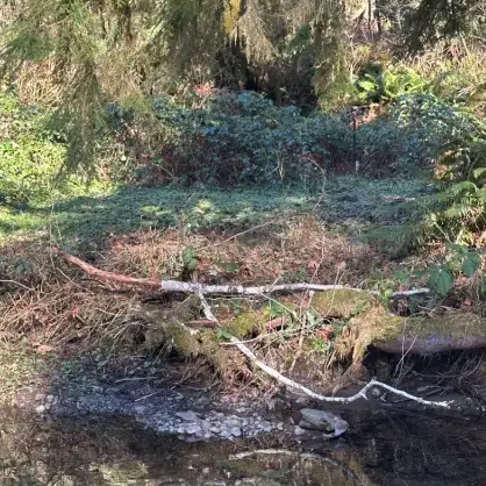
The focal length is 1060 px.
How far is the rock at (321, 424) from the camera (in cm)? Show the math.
Edges: (299, 415), (349, 428)
Real size ≈ 38.2 cm
Apparent size = √((349 − 299)² + (428 − 415)²) = 52 px
Distance from the camera = focal length × real size ÷ apparent size = 1060 × 38.2 ÷ 52 = 778.7 cm
